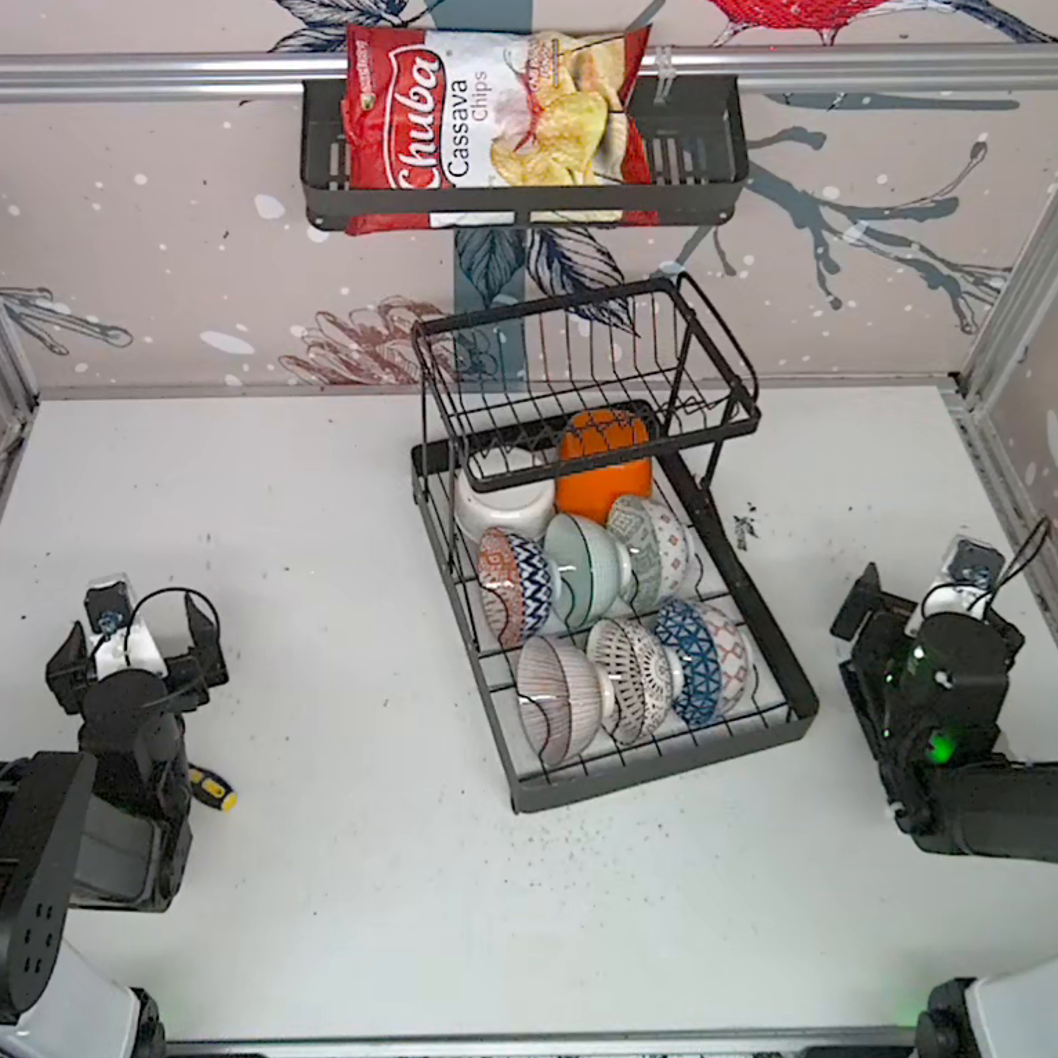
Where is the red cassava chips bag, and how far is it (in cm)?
(424, 111), 89.6 cm
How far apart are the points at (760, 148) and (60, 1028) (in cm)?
96.6
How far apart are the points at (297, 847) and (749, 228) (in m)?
0.793
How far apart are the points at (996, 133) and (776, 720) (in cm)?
63.3
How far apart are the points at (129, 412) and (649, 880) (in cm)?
79.6
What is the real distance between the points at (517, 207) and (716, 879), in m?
0.622
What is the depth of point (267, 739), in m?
0.942
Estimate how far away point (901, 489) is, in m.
1.140
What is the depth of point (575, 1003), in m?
0.809
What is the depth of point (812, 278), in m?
1.173
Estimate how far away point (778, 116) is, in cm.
100.1
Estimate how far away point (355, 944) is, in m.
0.839
